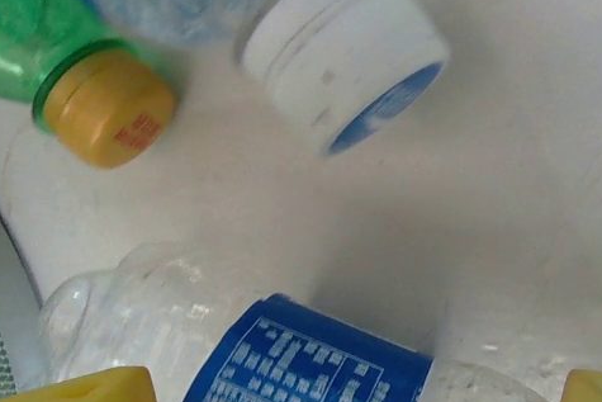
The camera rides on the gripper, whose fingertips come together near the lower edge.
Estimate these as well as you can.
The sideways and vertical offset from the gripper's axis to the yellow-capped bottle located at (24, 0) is 8 centimeters left and 7 centimeters up.
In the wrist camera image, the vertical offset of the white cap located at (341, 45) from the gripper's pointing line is 6 centimeters up.
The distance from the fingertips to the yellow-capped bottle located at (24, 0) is 12 centimeters.
